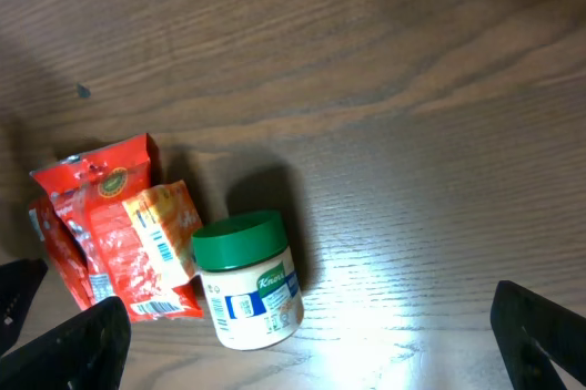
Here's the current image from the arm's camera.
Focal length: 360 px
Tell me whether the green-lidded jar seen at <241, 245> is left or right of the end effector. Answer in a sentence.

The side of the gripper that the green-lidded jar seen at <241, 245> is on is the left.

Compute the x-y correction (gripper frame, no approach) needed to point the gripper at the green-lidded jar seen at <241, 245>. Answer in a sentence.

To center the green-lidded jar seen at <241, 245> on the tool axis, the gripper moves 3.9 centimeters left and 5.8 centimeters down.

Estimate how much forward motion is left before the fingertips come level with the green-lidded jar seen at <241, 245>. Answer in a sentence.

Only counting the approach direction, the green-lidded jar seen at <241, 245> is forward of the fingertip plane by 12.4 centimeters.

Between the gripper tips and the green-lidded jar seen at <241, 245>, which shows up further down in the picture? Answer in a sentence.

In the picture, the gripper tips appear further down.

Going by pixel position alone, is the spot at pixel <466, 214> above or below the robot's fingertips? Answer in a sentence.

In the image, the spot at pixel <466, 214> is above the robot's fingertips.

